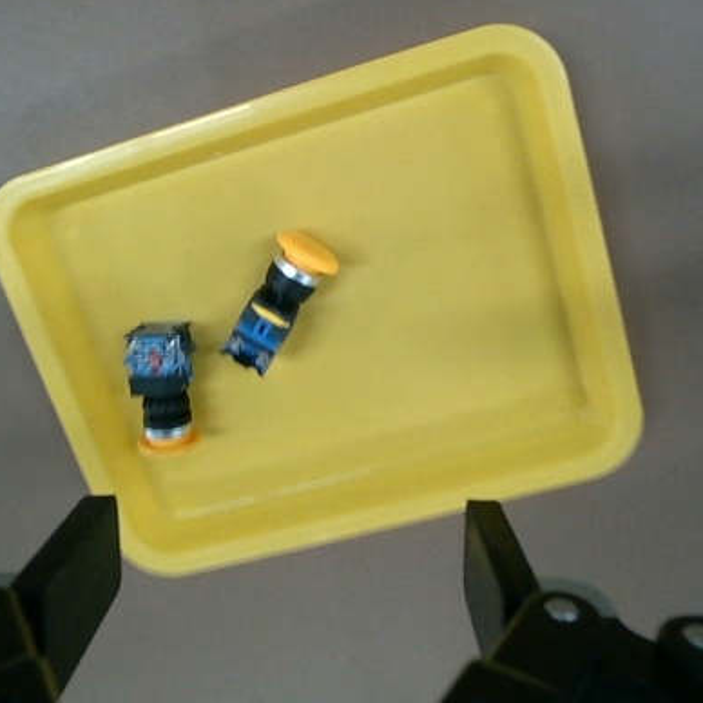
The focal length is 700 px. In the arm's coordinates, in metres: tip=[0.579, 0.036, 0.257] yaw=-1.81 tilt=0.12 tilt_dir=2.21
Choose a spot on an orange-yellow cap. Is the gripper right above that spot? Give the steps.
Orange-yellow cap: pixel (301, 249)
Where the gripper would land: (356, 280)
Error right in the image: about -0.028 m
Error up in the image: about 0.025 m
Image right, in the arm's axes = (cos(yaw), sin(yaw)) = (cos(-1.81), sin(-1.81)) = (-0.237, -0.972)
Image up, in the arm's axes = (-sin(yaw), cos(yaw)) = (0.972, -0.237)
Move = error right * image right + error up * image up = -0.028 * (-0.237, -0.972) + 0.025 * (0.972, -0.237) = (0.031, 0.021) m
Goal = tip + move = (0.579, 0.036) + (0.031, 0.021) = (0.610, 0.057) m
Distance to move = sqrt(0.031^2 + 0.021^2) = 0.037 m
Lined up (within 0.02 m)? 0.037 >= 0.02, so no
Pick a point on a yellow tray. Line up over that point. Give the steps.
Yellow tray: pixel (446, 372)
Where the gripper would land: (356, 280)
Error right in the image: about 0.054 m
Error up in the image: about -0.058 m
Image right, in the arm's axes = (cos(yaw), sin(yaw)) = (cos(-1.81), sin(-1.81)) = (-0.237, -0.972)
Image up, in the arm's axes = (-sin(yaw), cos(yaw)) = (0.972, -0.237)
Move = error right * image right + error up * image up = 0.054 * (-0.237, -0.972) + (-0.058) * (0.972, -0.237) = (-0.069, -0.039) m
Goal = tip + move = (0.579, 0.036) + (-0.069, -0.039) = (0.510, -0.003) m
Distance to move = sqrt((-0.069)^2 + (-0.039)^2) = 0.079 m
Lined up already (within 0.02 m)? 0.079 >= 0.02, so no
